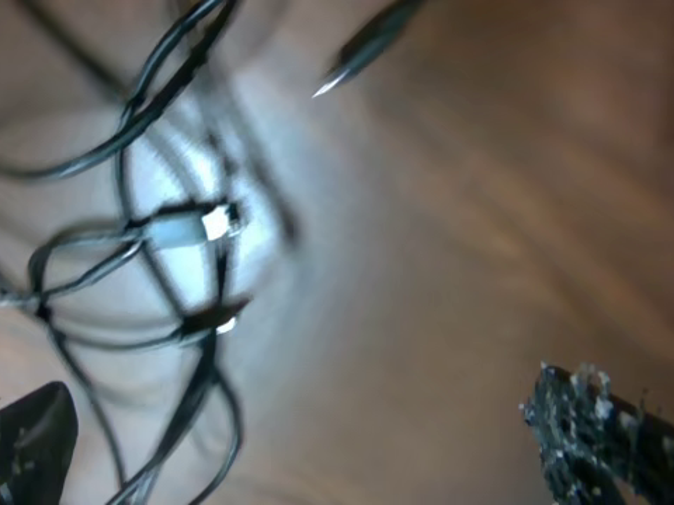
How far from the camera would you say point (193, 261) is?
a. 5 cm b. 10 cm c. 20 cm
c

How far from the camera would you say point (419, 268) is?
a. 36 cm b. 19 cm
b

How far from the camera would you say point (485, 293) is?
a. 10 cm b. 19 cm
b

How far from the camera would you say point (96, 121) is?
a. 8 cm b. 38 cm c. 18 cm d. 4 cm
c

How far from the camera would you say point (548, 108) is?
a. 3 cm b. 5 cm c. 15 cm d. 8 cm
c

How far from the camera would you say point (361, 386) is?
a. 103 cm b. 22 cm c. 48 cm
b

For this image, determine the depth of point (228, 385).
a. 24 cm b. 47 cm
a

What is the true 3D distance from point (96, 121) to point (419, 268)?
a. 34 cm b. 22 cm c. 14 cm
c

